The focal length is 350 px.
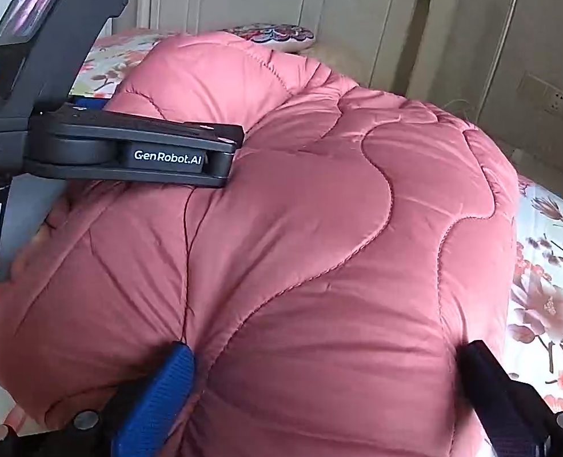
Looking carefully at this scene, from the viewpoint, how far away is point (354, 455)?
0.08 metres

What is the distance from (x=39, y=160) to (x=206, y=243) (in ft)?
0.23

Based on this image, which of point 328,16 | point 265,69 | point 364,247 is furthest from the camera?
point 328,16

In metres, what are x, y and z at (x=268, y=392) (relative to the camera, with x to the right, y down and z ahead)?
(-0.005, 0.046, 0.091)

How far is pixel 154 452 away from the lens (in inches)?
2.98

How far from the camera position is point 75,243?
0.402ft

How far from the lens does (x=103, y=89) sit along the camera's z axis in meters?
0.37

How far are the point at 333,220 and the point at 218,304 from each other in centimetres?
4.9

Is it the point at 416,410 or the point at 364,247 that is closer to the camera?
the point at 416,410

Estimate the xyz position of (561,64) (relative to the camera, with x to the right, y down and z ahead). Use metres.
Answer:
(0.860, -0.556, 0.757)

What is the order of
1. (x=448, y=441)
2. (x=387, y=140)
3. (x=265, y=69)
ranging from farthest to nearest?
1. (x=265, y=69)
2. (x=387, y=140)
3. (x=448, y=441)

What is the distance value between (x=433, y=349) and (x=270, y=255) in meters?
0.06

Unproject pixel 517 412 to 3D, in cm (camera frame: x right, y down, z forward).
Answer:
(5.7, 4.5, 6.2)

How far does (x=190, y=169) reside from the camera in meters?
0.14

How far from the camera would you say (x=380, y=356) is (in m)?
0.09

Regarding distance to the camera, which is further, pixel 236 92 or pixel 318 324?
pixel 236 92

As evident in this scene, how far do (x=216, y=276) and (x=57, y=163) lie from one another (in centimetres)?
7.2

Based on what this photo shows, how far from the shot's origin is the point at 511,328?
0.20 metres

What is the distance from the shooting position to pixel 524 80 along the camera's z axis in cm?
86.3

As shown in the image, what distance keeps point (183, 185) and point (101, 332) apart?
6.6 centimetres

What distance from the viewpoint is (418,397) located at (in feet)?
0.28

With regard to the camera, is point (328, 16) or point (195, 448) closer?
point (195, 448)

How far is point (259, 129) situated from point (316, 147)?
0.05 metres
